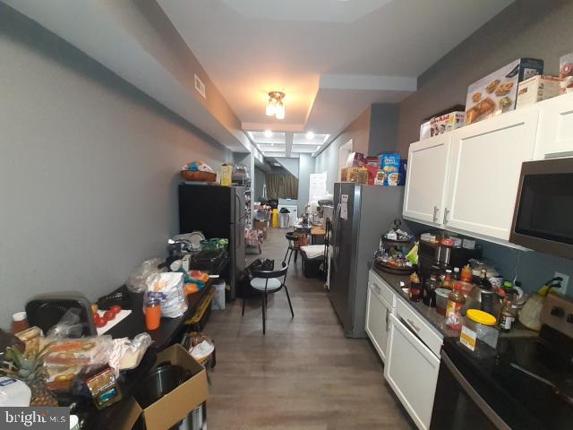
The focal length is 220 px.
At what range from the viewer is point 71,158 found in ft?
3.98

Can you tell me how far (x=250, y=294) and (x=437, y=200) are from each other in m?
2.41

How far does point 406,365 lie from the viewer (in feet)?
4.80

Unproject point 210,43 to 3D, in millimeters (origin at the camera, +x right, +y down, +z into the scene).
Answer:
(-598, -1355, 1754)

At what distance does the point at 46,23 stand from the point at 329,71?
6.44 ft

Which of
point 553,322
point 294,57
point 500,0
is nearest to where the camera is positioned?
point 553,322

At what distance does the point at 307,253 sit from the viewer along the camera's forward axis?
3.66 meters

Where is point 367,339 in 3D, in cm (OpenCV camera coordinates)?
(83, 128, 227)

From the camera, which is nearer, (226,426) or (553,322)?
(553,322)

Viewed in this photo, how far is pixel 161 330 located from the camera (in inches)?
48.2

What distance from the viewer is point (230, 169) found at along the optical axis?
300 cm

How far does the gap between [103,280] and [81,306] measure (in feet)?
1.82

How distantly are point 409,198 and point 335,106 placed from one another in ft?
5.06

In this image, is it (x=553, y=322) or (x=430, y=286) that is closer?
(x=553, y=322)

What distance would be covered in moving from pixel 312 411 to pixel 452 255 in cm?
145

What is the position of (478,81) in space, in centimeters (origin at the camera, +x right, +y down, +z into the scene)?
(125, -87, 144)

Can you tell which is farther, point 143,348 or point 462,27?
point 462,27

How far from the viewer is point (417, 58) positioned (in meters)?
1.91

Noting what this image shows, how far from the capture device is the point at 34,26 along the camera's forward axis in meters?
1.02

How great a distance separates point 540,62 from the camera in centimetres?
116

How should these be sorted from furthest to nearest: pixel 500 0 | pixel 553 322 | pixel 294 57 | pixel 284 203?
pixel 284 203, pixel 294 57, pixel 500 0, pixel 553 322

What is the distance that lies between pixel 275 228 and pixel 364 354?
6005 mm

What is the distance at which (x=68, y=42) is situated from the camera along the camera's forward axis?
1.18 meters
